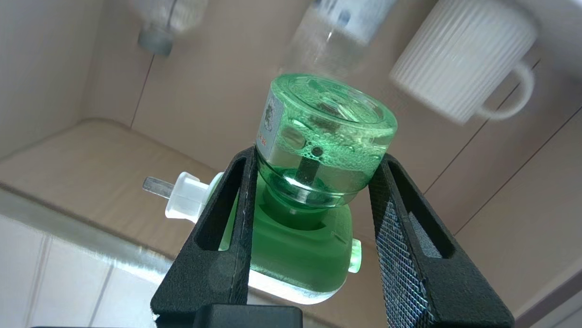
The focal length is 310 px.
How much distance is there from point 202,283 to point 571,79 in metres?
0.391

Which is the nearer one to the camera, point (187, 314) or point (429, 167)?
point (187, 314)

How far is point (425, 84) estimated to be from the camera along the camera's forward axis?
27.8 cm

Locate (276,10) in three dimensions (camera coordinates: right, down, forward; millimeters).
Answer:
(-15, -162, 329)

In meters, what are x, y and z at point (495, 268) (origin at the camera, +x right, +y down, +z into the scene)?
(0.197, 0.100, 0.295)

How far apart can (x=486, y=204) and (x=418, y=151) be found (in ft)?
0.305

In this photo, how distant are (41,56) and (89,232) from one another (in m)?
0.147

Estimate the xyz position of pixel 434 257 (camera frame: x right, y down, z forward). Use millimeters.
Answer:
(36, 24, 77)

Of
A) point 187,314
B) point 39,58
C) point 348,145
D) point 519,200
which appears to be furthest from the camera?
point 519,200

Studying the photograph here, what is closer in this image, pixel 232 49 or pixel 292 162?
pixel 292 162

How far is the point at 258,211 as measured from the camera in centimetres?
11.6

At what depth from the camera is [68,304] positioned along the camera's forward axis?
0.601 m

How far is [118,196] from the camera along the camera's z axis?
0.293 m

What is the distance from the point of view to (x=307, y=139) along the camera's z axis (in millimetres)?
95

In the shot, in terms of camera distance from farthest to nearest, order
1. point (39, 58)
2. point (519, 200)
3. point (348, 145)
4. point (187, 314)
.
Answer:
1. point (519, 200)
2. point (39, 58)
3. point (348, 145)
4. point (187, 314)

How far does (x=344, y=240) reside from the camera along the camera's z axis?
4.72 inches

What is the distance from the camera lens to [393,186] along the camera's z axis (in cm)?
9.9

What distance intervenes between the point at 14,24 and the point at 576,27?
38.9 cm

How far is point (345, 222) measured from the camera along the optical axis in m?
0.124

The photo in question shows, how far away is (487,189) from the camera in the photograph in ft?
1.169

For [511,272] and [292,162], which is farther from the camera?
[511,272]

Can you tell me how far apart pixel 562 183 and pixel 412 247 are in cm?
29.2

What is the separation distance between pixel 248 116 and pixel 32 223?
0.760 ft
